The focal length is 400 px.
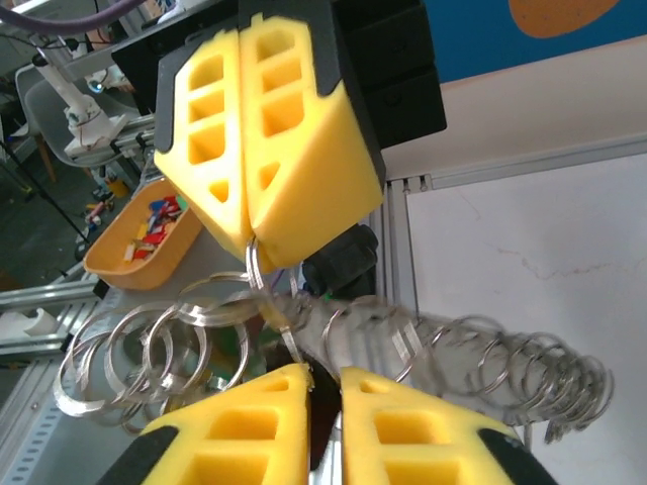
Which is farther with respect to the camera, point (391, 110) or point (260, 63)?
point (391, 110)

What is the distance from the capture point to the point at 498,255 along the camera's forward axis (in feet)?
1.75

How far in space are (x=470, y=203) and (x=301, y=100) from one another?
1.881 ft

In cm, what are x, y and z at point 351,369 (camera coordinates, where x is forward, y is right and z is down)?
(8.8, 0.7, 2.8)

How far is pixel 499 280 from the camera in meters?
0.51

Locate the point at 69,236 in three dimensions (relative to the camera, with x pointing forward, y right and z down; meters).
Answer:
(2.574, -1.648, -0.037)

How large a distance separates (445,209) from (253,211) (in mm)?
578

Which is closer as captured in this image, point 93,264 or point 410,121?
point 410,121

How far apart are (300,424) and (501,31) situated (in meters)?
0.66

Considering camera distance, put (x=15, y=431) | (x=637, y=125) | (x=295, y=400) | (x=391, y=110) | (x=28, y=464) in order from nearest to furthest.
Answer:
1. (x=295, y=400)
2. (x=391, y=110)
3. (x=28, y=464)
4. (x=15, y=431)
5. (x=637, y=125)

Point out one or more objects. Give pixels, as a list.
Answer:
- hoop [253,271]

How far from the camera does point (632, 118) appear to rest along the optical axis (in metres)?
0.66

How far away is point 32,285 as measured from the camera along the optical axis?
7.590ft

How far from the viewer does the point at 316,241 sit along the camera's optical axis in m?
0.09

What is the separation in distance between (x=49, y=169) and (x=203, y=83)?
3924 mm

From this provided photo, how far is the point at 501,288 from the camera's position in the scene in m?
0.50

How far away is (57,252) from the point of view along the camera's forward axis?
2.49 metres

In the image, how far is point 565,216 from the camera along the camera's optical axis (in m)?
0.54
